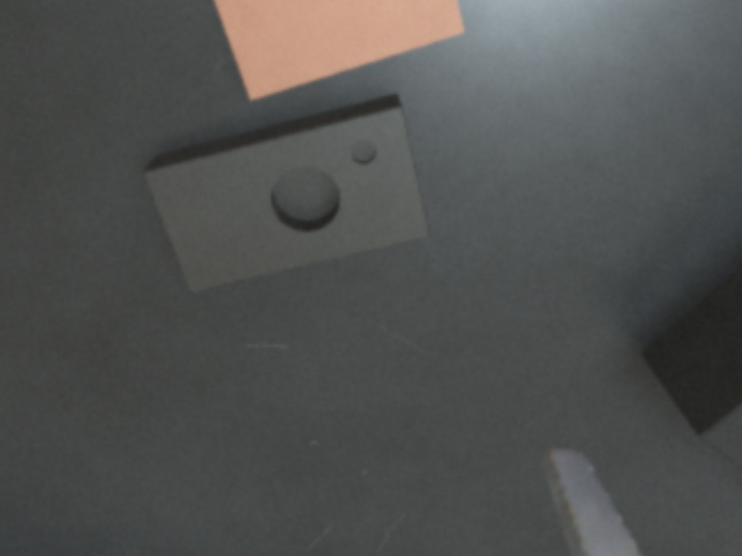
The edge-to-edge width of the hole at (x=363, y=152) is 0.9 centimeters.
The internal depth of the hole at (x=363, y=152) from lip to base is 0.4 centimeters.
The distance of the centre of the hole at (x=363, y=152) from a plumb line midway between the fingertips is 2.4 centimeters.
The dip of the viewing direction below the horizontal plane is 63 deg.
